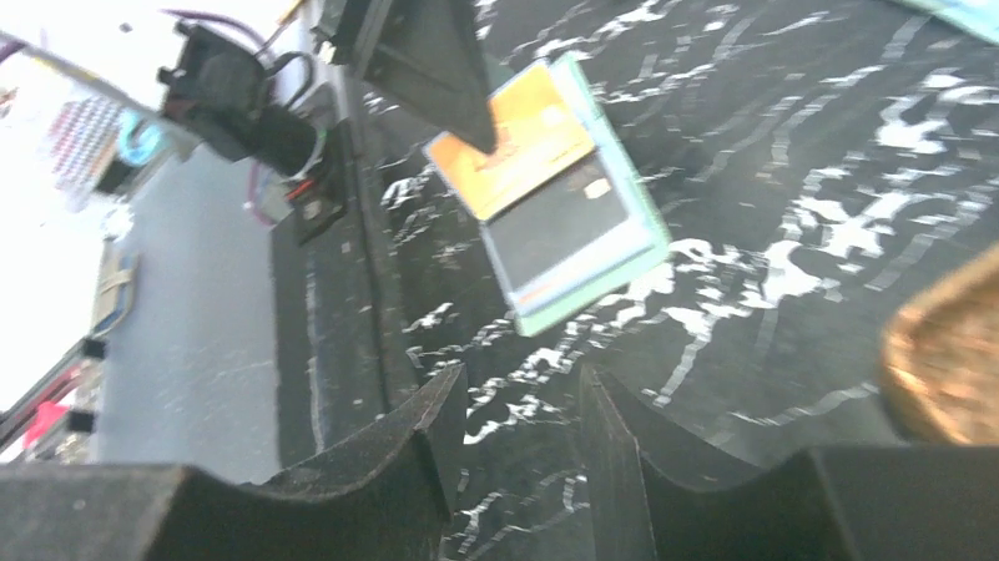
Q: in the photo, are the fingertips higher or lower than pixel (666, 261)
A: lower
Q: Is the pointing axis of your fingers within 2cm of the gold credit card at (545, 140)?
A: no
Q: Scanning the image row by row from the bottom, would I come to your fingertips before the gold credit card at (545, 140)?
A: yes
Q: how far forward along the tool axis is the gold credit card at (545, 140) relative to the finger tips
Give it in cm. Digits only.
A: 18.5
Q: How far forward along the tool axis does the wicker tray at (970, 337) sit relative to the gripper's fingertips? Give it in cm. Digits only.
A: 4.1
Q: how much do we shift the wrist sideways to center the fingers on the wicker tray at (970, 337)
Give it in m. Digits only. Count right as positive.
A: 0.175
